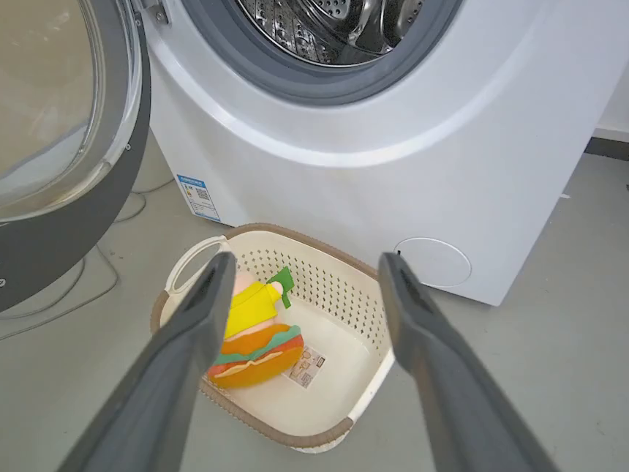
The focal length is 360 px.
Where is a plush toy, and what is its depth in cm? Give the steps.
Pixel: (263, 343)
Endpoints: (248, 385), (282, 270)
Apparent size = √((282 − 248)² + (385 − 270)²) = 120 px
Actual size ≈ 17.1 cm
Distance from the camera = focal length × actual size ÷ apparent size = 360 × 17.1 ÷ 120 = 51.3 cm
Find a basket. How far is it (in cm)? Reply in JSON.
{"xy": [306, 415], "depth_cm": 49.7}
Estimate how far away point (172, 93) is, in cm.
53.3
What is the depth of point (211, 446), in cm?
49.4
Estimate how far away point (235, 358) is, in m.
0.482
